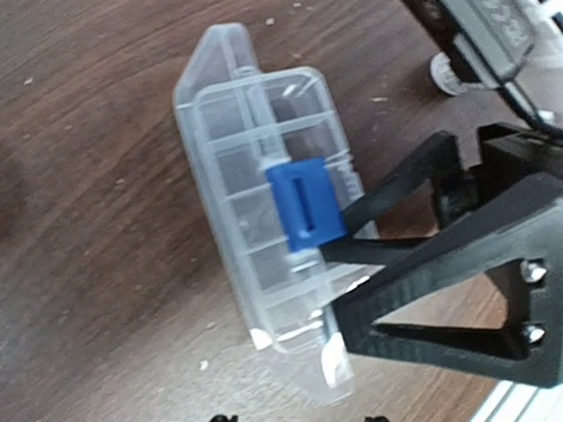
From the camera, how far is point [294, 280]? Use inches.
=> around 7.3 in
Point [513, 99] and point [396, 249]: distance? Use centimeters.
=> around 8.4 cm
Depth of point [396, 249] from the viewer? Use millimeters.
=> around 176 mm
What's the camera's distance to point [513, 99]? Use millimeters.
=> around 121 mm
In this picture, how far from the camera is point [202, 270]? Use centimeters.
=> around 18.3 cm
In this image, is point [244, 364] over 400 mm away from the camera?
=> no
